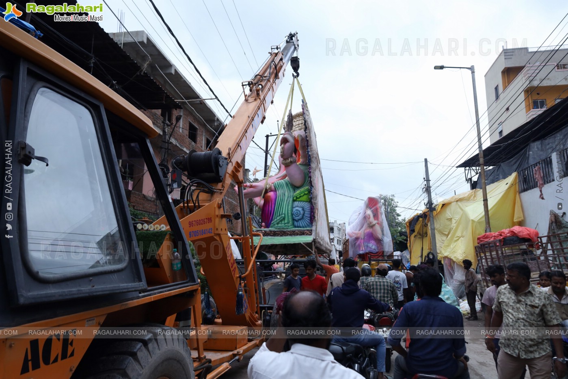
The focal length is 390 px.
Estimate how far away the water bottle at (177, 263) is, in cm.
320.1
